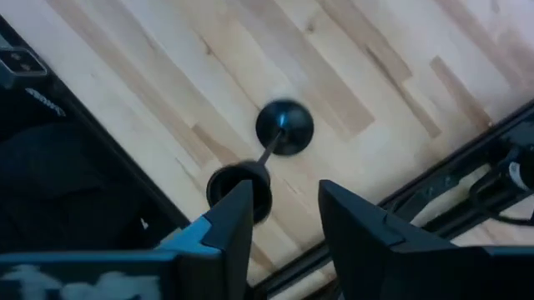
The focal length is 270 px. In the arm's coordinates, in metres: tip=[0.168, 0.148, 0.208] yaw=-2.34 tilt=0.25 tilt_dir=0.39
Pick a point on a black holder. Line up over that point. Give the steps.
Black holder: pixel (284, 122)
Where the gripper would land: (319, 118)
Error right in the picture ≈ -0.038 m
Error up in the picture ≈ -0.004 m
Picture right, in the arm's axes = (cos(yaw), sin(yaw)) = (cos(-2.34), sin(-2.34)) = (-0.696, -0.718)
Picture up, in the arm's axes = (-sin(yaw), cos(yaw)) = (0.718, -0.696)
Move = error right × picture right + error up × picture up = -0.038 × (-0.696, -0.718) + (-0.004) × (0.718, -0.696) = (0.024, 0.030) m
Goal = tip + move = (0.168, 0.148) + (0.024, 0.030) = (0.192, 0.178) m
Length of the move = √(0.024² + 0.030²) = 0.038 m
Lined up before moving (within 0.02 m)? 0.038 ≥ 0.02, so no
